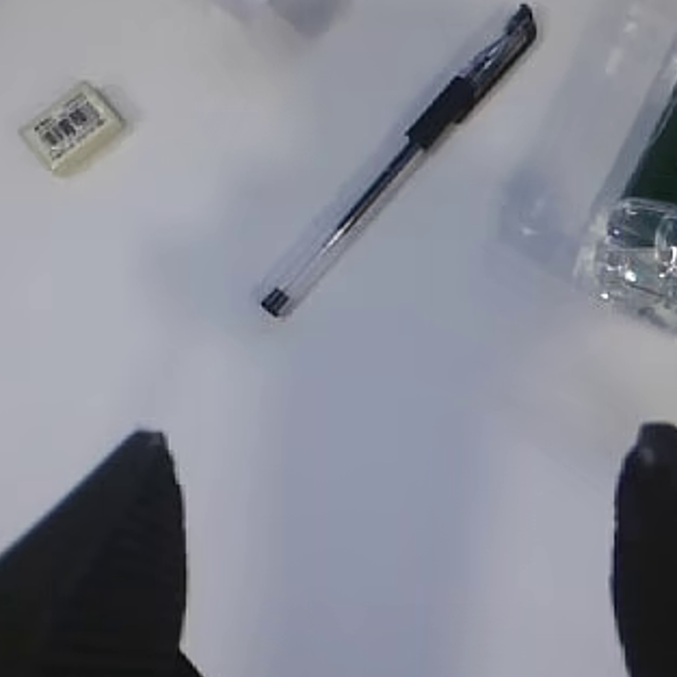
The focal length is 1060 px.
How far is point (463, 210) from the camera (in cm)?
39.1
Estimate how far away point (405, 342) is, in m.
0.38
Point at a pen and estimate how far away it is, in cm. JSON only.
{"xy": [453, 104], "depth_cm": 39.3}
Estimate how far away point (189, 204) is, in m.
0.40
